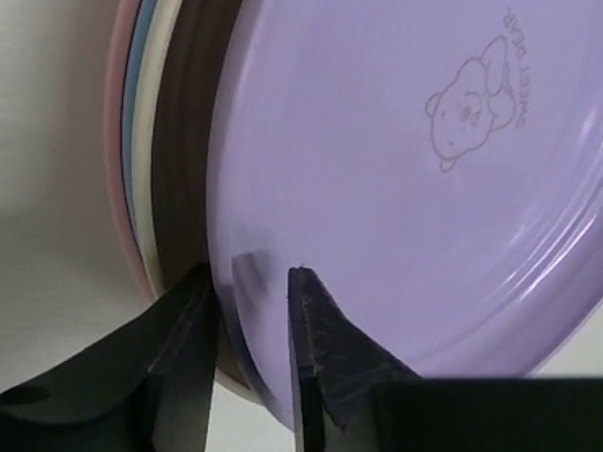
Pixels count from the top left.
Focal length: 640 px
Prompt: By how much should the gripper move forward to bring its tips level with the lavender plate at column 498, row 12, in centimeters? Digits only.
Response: 8.5

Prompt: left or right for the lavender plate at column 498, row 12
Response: right

